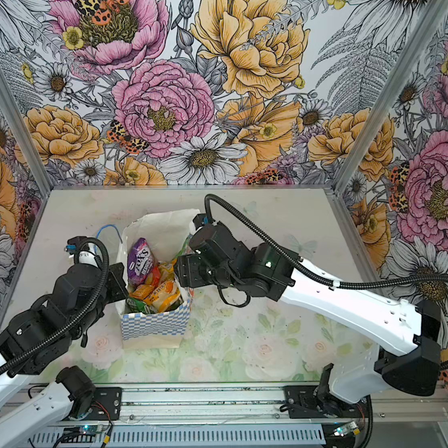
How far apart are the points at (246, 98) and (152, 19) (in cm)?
36.3
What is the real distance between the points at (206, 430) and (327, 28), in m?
1.079
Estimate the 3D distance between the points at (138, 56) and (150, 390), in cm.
91.7
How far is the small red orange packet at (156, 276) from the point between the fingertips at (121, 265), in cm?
16.8
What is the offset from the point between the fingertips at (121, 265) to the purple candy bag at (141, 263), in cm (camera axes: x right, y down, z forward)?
1.9, 2.6, 19.4
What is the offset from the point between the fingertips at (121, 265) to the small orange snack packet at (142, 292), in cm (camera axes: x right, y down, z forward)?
3.2, 9.2, 11.7
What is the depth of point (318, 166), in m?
1.212
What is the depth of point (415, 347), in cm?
40.8
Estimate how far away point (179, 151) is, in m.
1.135
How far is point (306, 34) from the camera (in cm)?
84.9
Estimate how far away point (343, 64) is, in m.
0.911
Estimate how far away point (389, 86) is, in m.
0.941
